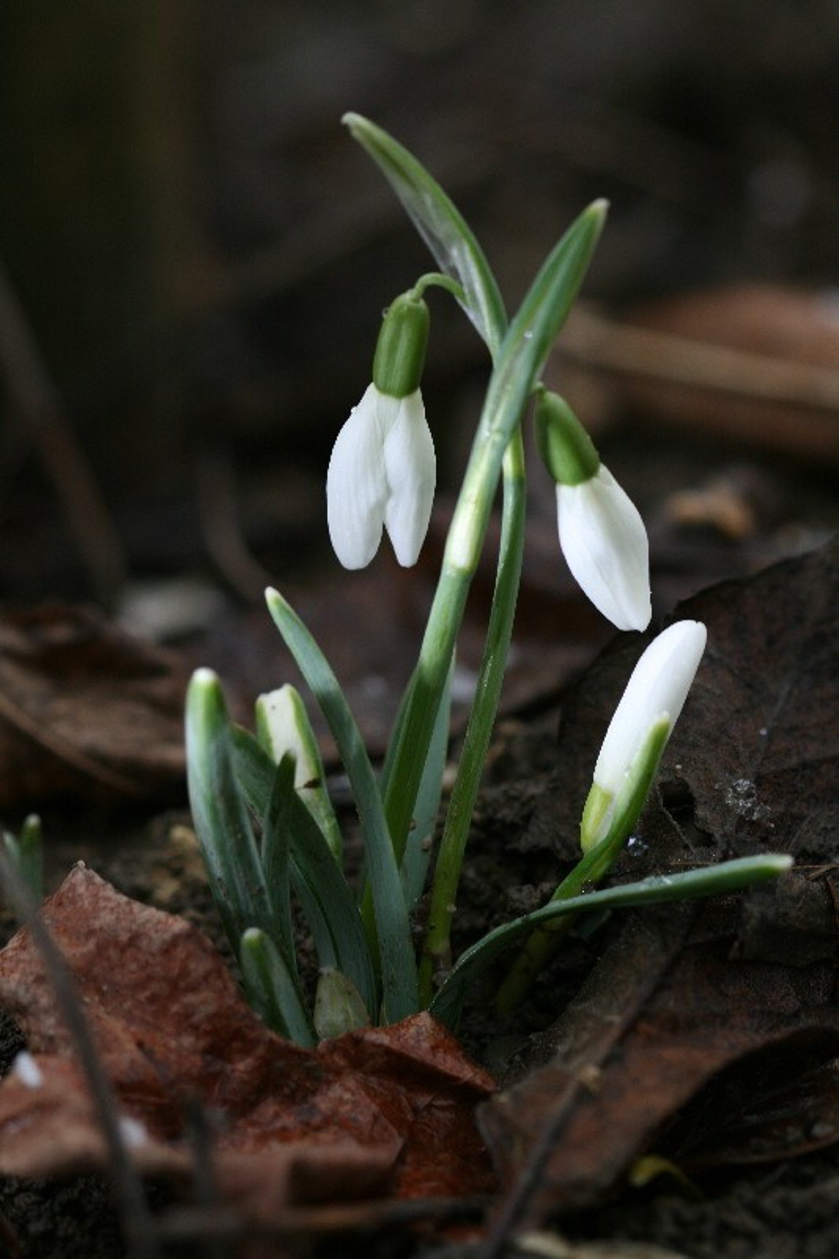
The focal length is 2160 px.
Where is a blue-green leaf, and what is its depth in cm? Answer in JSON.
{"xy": [367, 814], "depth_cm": 25.8}
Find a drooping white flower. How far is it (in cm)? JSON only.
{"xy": [386, 449], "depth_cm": 26.2}
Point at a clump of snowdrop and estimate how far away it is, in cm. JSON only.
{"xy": [403, 795], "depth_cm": 27.2}
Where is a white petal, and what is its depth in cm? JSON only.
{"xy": [359, 480], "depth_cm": 26.2}
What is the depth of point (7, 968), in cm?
25.3
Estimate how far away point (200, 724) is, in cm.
24.3
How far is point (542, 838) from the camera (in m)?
0.293
